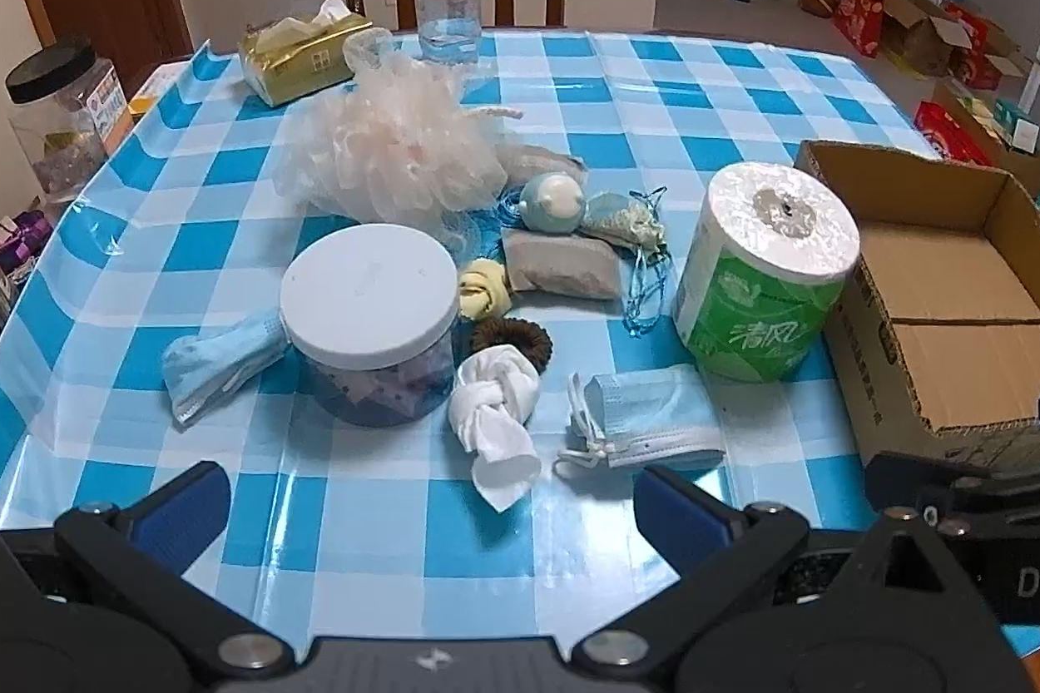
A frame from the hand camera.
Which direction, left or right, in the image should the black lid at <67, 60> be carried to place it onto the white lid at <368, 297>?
Right
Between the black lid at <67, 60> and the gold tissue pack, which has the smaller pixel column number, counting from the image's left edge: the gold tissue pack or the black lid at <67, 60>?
The black lid
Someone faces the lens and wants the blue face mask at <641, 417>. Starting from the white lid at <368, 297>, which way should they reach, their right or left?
Left
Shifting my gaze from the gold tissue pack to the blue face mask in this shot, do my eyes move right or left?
Right
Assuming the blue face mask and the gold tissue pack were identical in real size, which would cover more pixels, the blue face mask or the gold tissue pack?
The blue face mask
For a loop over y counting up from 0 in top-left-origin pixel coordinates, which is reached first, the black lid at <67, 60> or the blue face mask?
The black lid
